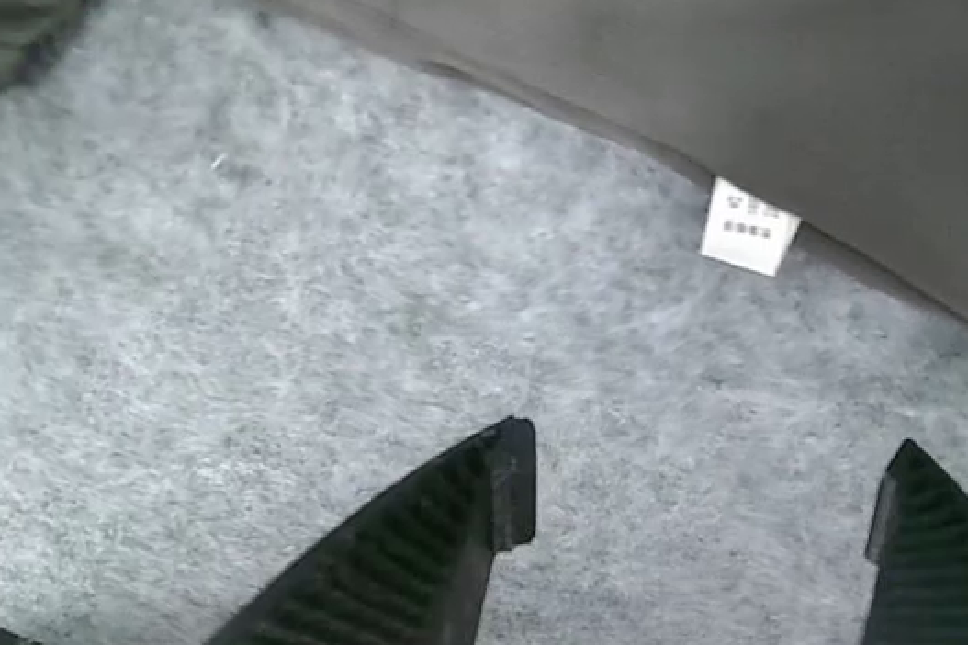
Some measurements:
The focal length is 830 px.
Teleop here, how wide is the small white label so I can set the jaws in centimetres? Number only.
1.6

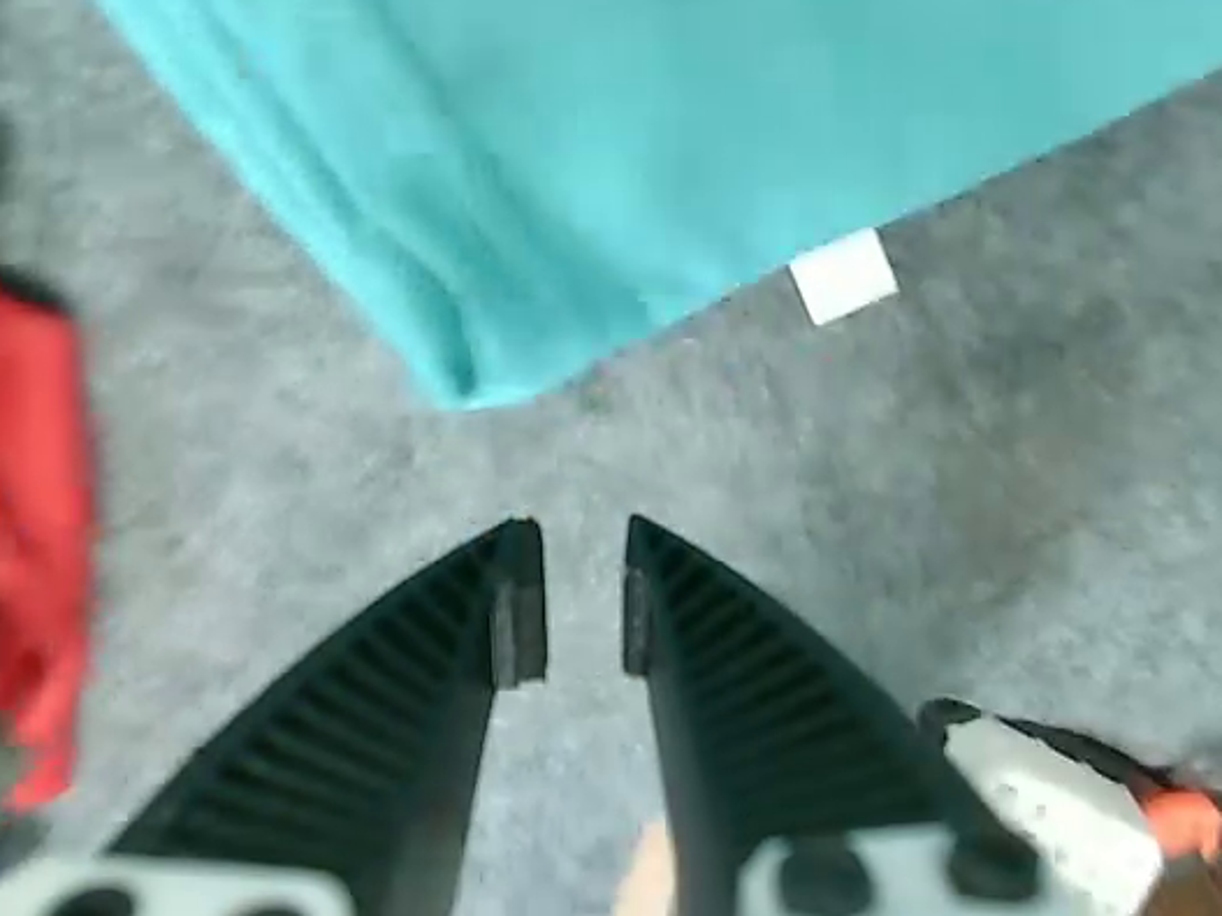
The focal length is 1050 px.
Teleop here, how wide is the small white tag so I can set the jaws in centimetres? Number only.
1.5

